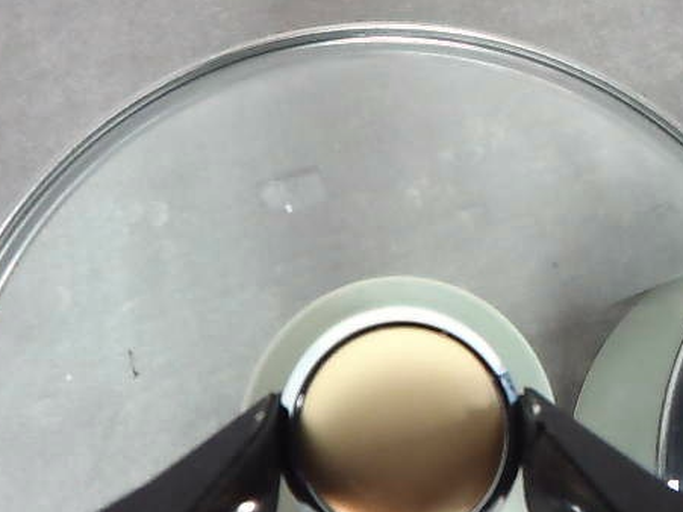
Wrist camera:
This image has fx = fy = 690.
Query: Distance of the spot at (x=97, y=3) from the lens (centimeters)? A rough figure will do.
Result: Approx. 46 cm
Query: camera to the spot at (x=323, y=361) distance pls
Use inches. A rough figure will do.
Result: Approx. 5 in
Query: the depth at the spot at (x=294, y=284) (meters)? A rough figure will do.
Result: Approx. 0.39 m
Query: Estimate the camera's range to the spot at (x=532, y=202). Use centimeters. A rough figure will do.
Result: Approx. 39 cm
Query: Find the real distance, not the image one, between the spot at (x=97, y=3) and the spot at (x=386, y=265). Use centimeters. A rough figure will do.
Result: Approx. 26 cm
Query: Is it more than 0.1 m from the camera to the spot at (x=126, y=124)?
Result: Yes
